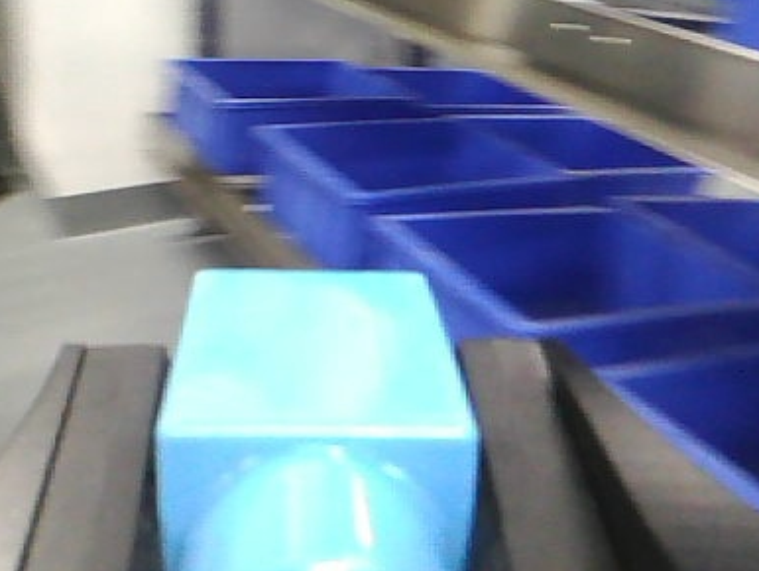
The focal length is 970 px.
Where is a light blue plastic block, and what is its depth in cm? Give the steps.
Position in the image: (317, 432)
Edges: (158, 461), (476, 461)
Span in the image = 476 - 158 = 318 px
Physical span: about 3.0 cm
Depth = focal length * physical span / span in the image = 970 * 3.0 / 318 = 9.2 cm
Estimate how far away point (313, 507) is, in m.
0.085
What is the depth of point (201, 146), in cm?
206.6
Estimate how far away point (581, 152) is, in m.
2.085
